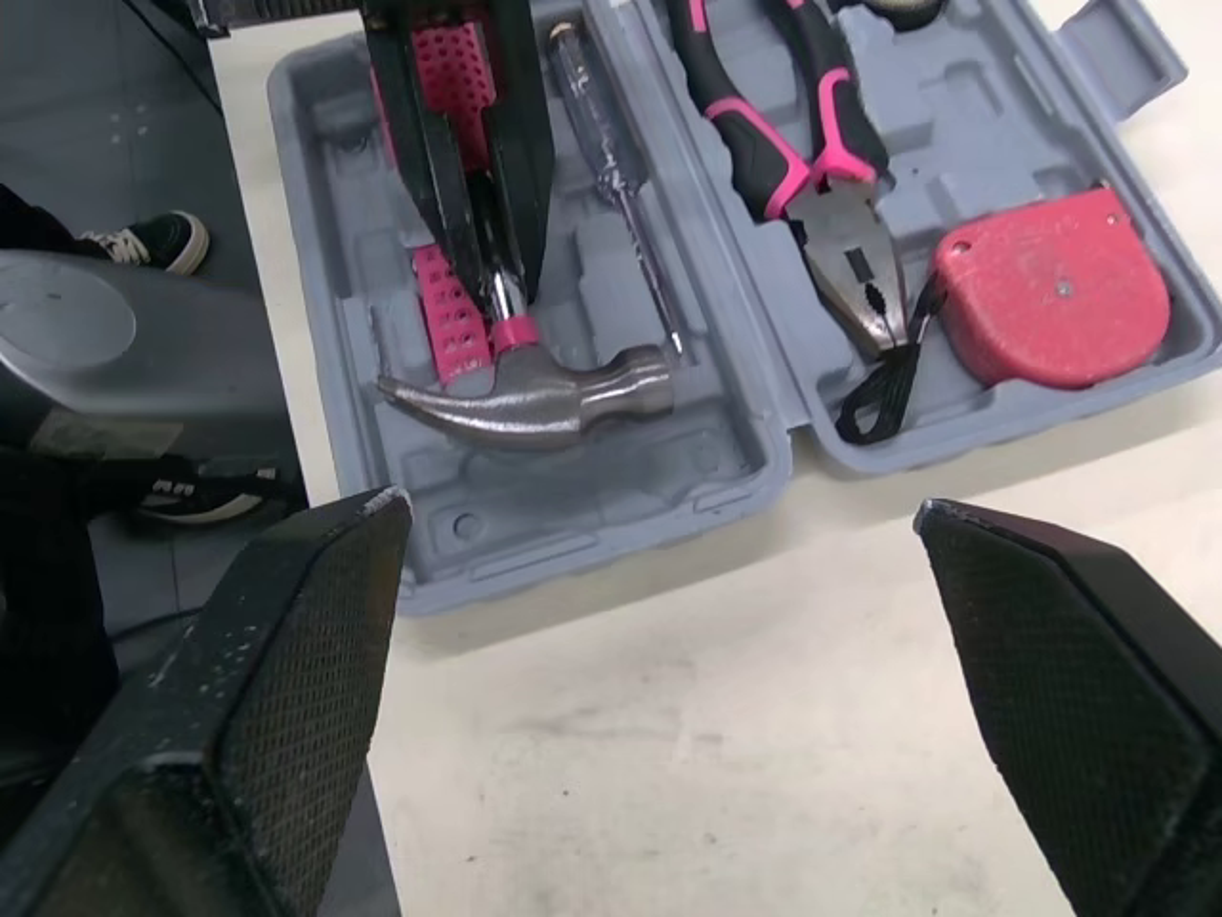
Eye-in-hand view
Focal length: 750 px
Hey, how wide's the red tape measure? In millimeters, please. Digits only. 60
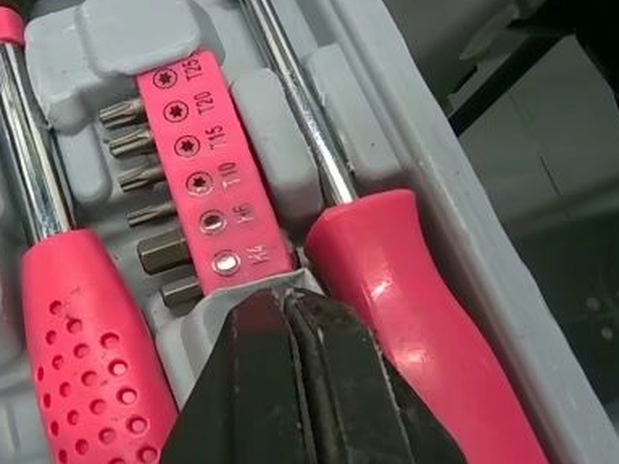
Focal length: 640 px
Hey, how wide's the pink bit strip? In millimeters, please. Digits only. 15
